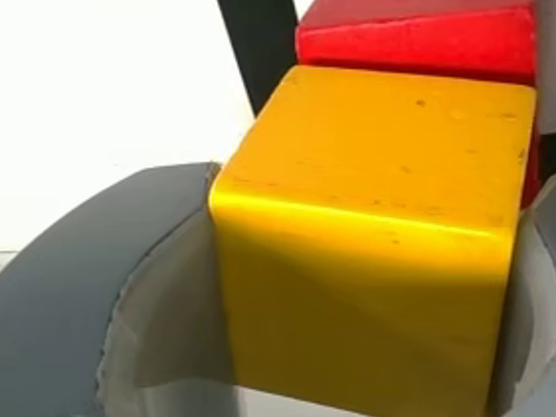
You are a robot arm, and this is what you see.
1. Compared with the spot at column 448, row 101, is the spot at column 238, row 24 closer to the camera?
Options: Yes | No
No
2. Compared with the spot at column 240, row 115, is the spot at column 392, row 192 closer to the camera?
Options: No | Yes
Yes
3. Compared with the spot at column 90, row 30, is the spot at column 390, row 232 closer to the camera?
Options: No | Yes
Yes
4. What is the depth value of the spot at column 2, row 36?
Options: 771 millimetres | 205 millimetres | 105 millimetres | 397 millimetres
205 millimetres
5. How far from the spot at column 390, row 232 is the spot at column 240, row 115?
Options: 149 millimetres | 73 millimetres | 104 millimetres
104 millimetres
